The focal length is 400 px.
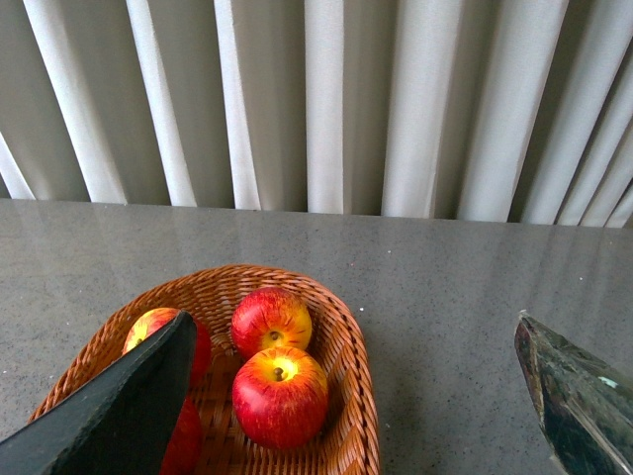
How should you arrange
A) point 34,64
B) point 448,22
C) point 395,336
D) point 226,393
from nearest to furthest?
1. point 226,393
2. point 395,336
3. point 448,22
4. point 34,64

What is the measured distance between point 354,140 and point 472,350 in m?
0.365

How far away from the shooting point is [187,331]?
9.5 cm

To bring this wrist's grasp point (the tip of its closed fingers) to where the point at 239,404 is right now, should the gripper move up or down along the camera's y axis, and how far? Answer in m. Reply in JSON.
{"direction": "down", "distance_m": 0.092}

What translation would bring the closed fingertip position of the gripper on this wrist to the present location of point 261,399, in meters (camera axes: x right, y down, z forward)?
(-0.046, 0.085, 0.167)

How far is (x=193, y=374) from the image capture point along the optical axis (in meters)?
0.332

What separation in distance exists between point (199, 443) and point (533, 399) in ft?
0.857

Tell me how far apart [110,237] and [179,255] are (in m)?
0.139

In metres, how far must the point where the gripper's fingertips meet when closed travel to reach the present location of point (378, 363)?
0.328

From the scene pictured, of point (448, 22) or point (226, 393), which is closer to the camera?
point (226, 393)

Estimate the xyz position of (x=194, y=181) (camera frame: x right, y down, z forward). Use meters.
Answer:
(-0.215, -0.109, 0.696)

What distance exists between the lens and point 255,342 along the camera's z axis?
0.341 m

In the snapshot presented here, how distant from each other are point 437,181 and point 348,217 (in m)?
0.158

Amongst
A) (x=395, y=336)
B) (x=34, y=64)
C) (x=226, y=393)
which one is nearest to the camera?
(x=226, y=393)

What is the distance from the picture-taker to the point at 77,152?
2.244ft

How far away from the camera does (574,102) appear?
0.556m

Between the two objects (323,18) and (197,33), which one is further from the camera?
(197,33)

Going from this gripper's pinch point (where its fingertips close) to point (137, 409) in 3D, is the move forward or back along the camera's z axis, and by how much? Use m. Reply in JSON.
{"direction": "back", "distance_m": 0.028}

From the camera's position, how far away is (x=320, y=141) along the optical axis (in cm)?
62.1

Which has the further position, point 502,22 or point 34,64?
point 34,64

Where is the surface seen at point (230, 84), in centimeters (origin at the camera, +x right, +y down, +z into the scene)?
(-12.4, -23.2, 57.4)

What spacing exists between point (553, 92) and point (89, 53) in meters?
0.696

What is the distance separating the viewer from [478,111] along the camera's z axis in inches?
23.85

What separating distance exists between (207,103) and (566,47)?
533mm

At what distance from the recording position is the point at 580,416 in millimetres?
76

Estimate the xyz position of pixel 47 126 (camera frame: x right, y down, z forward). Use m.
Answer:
(-0.475, -0.208, 0.693)

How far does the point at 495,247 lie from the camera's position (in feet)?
1.968
